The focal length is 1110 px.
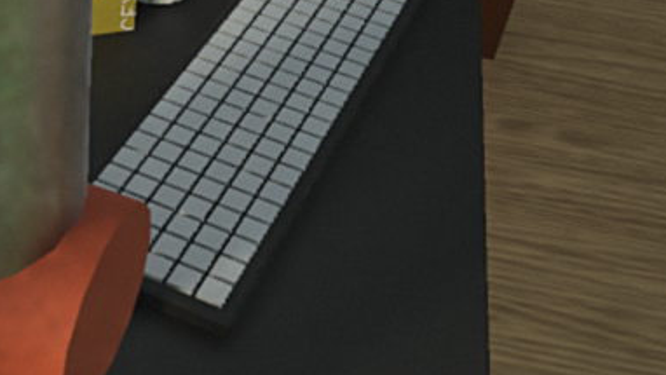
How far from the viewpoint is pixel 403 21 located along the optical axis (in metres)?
0.881

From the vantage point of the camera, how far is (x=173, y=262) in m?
0.645

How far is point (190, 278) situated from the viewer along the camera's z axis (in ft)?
2.094

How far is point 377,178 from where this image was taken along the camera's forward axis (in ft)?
2.492

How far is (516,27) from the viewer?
7.447 feet

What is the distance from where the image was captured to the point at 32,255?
1.111 feet

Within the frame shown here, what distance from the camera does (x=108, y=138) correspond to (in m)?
0.739

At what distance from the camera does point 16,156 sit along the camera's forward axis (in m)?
0.305
